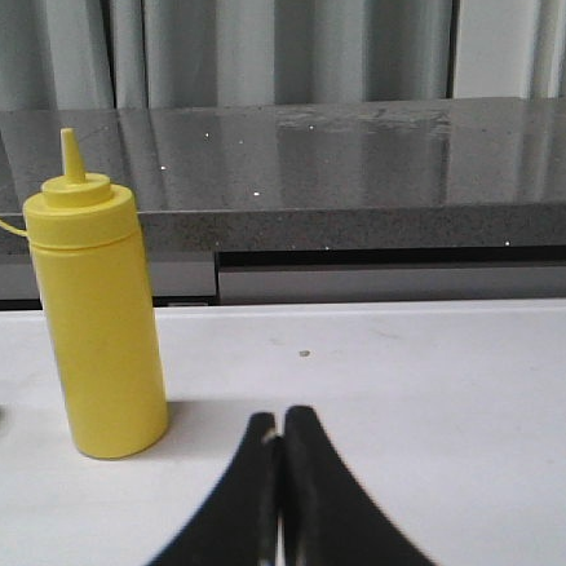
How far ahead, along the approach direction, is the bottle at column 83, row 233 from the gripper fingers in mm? 230 millimeters
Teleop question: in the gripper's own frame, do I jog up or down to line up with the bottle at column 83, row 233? down
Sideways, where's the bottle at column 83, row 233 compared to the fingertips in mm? 111 millimeters to the left
